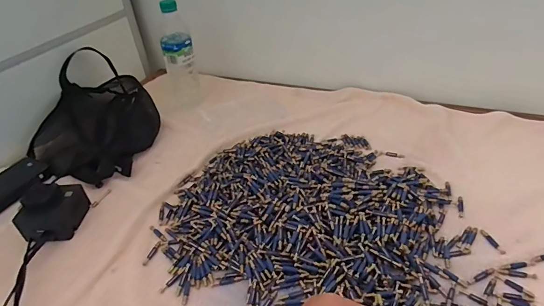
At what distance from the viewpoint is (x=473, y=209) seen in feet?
1.642

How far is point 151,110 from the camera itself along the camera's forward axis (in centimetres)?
73.3

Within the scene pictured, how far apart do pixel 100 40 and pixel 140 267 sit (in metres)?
0.551

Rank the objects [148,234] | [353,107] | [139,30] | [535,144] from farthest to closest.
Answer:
1. [139,30]
2. [353,107]
3. [535,144]
4. [148,234]

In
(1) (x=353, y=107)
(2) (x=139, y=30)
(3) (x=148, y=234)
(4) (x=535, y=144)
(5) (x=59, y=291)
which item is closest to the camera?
(5) (x=59, y=291)

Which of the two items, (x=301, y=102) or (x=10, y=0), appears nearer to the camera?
(x=10, y=0)

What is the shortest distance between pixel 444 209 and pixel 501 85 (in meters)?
0.426

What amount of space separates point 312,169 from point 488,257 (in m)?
0.260

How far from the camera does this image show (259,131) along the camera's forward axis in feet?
2.276

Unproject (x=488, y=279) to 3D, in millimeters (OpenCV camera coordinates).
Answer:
(248, 145, 416)

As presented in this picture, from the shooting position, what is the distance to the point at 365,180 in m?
0.536

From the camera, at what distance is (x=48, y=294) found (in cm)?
44.6

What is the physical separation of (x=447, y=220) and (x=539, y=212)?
117mm

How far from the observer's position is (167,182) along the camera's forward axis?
1.951 feet

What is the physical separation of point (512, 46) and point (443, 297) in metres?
0.582

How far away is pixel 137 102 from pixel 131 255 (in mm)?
346

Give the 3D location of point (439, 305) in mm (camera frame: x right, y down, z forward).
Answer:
(184, 167, 397)

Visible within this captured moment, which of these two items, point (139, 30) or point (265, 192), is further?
point (139, 30)

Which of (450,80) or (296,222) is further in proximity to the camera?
(450,80)

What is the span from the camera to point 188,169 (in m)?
0.623

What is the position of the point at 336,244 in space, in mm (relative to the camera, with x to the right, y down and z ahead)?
(82, 116, 460)

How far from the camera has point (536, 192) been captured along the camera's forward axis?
19.88 inches

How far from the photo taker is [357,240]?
0.462 meters
